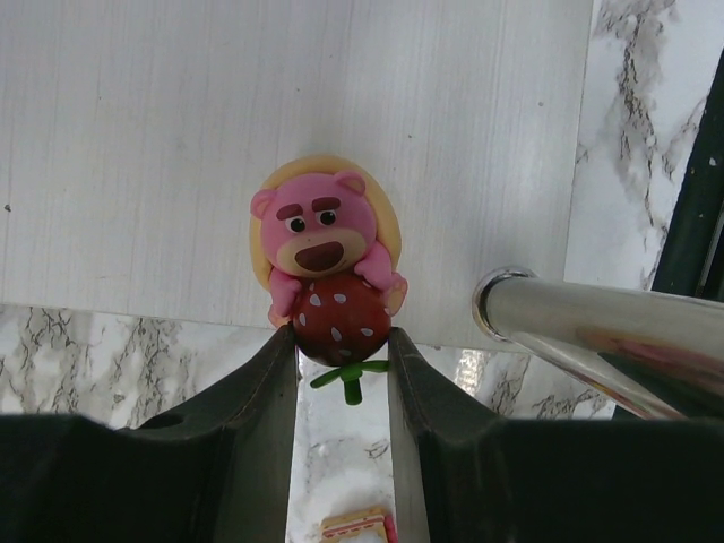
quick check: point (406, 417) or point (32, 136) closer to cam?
Point (406, 417)
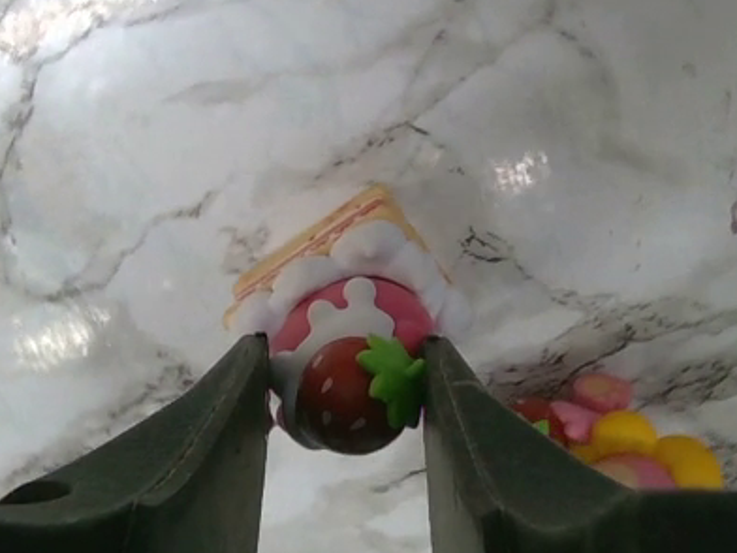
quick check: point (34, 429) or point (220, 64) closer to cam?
Point (220, 64)
